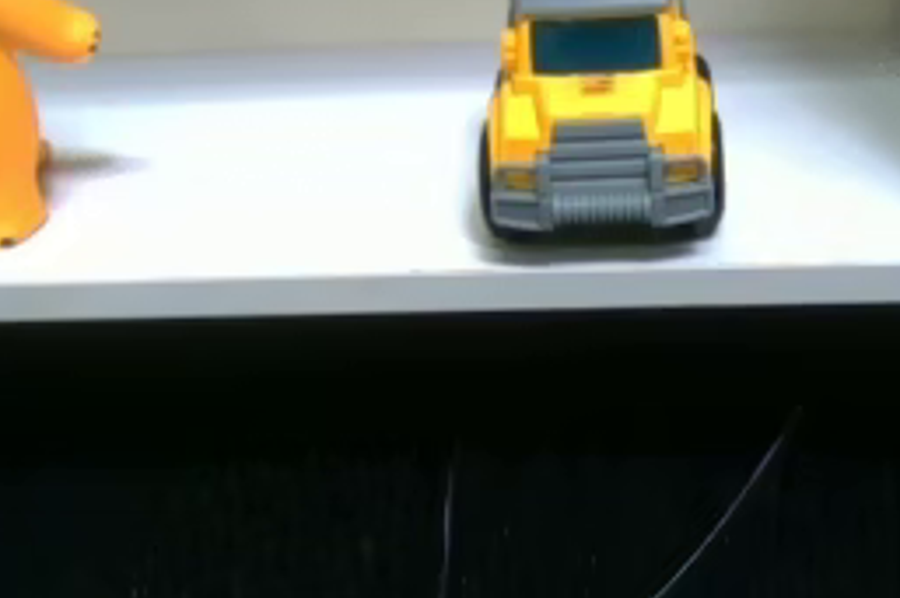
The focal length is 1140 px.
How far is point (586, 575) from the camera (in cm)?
33.5
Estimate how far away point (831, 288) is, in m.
0.298
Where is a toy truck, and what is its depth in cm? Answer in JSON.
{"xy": [600, 152], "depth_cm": 27.6}
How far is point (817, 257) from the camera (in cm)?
29.6
